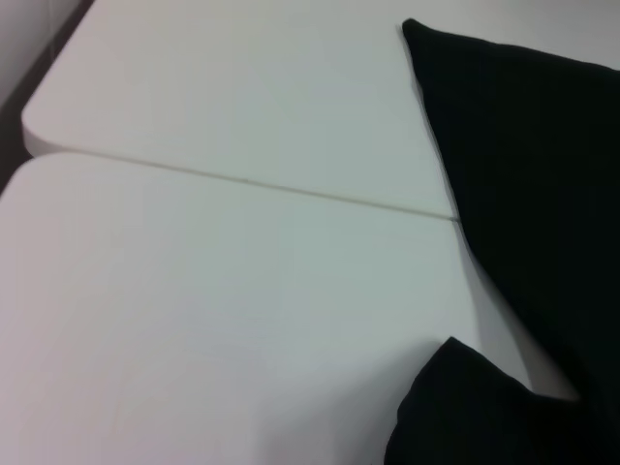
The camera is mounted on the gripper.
Would you say point (316, 441) lies more than 20 cm from where the camera is? (Y/N)
Y

What depth would a depth sensor at the camera report for point (353, 106)?
about 44.4 cm

Give me the range from the camera to point (391, 321).
about 29.2 cm

Where along the depth axis is point (619, 185), counting from the camera?
about 43.7 cm

